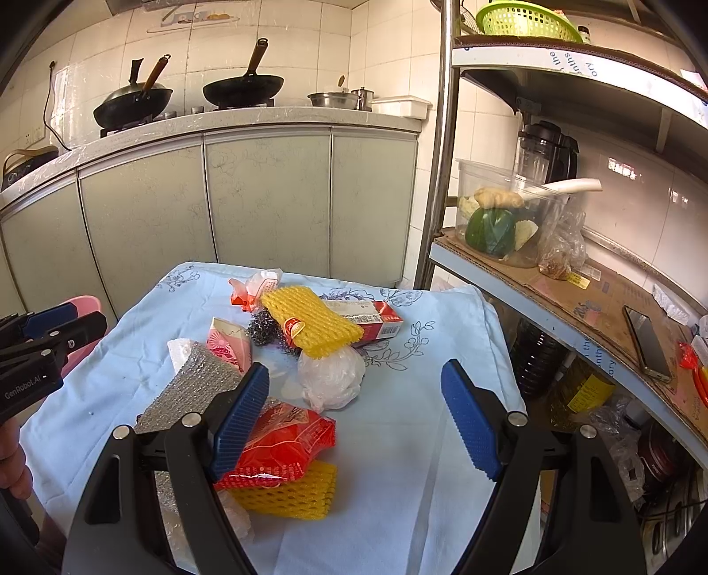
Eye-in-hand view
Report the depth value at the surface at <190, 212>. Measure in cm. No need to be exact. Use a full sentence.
The surface at <190, 212> is at a depth of 64 centimetres.
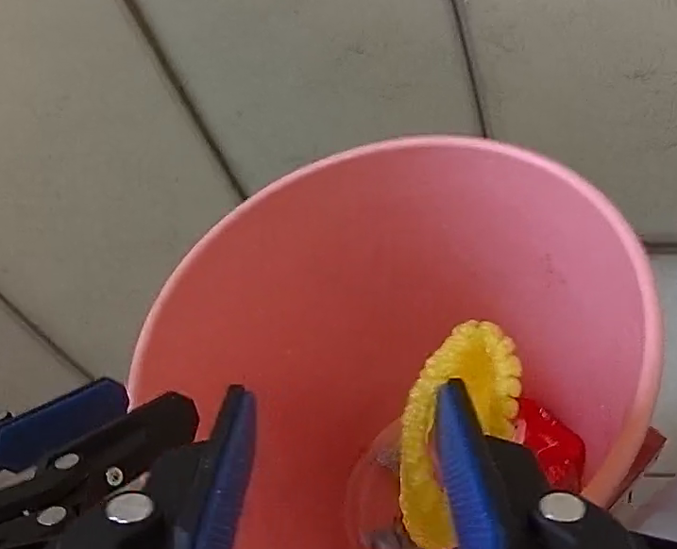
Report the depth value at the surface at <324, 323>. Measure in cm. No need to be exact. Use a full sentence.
The surface at <324, 323> is at a depth of 35 centimetres.
